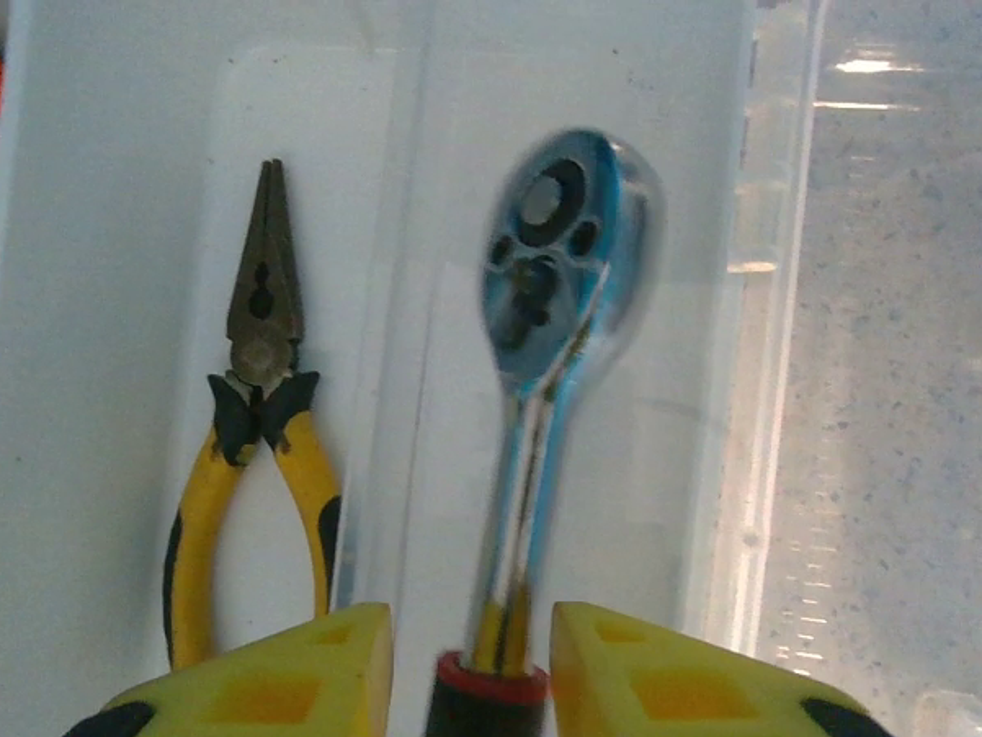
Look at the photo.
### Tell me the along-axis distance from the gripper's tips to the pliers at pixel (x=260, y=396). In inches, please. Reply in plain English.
Moving straight along its axis, the tool tip reaches the level of the pliers at pixel (x=260, y=396) after 3.9 inches.

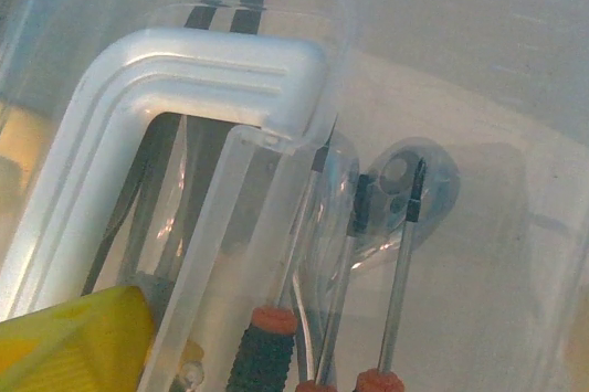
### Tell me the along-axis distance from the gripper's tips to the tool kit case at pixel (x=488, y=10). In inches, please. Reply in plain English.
Moving straight along its axis, the tool tip reaches the level of the tool kit case at pixel (x=488, y=10) after 5.7 inches.

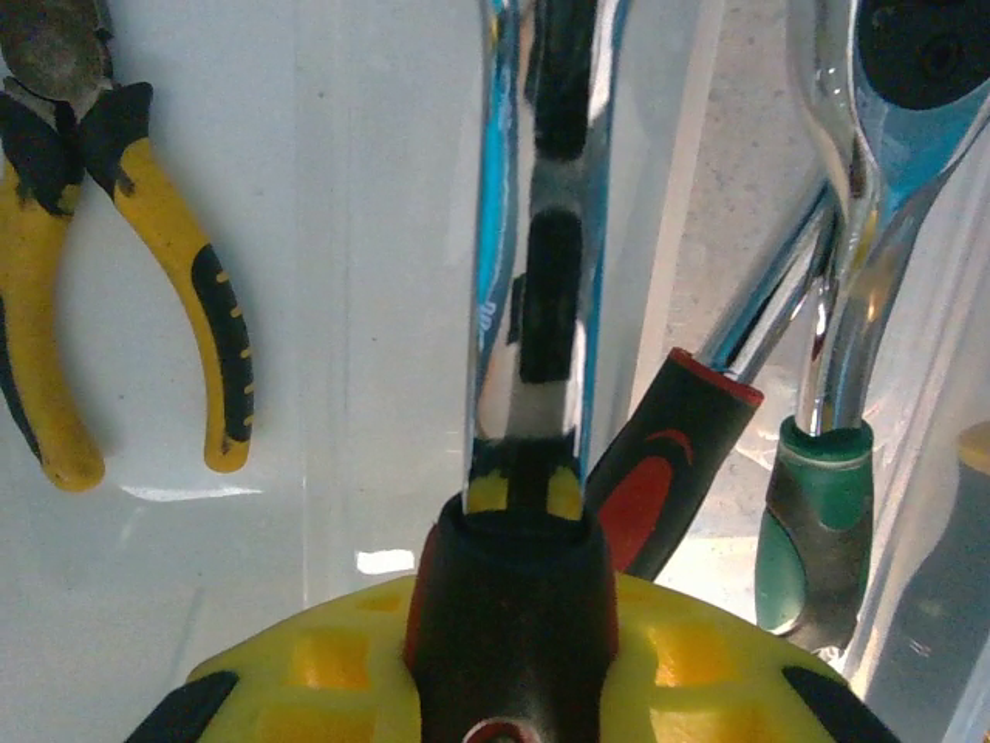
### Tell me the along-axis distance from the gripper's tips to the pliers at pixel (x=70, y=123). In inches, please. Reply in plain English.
Moving straight along its axis, the tool tip reaches the level of the pliers at pixel (x=70, y=123) after 3.0 inches.

